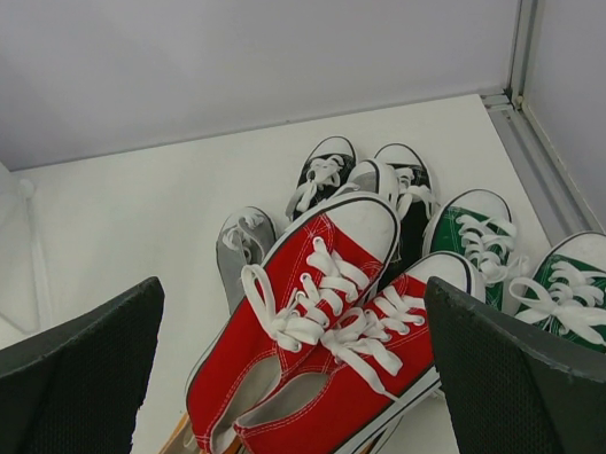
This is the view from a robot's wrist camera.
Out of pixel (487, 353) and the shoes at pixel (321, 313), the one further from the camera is the shoes at pixel (321, 313).
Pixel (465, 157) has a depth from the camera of 0.647 meters.
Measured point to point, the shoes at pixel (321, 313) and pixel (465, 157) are 0.400 meters apart.
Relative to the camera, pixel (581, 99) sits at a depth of 0.574 meters.
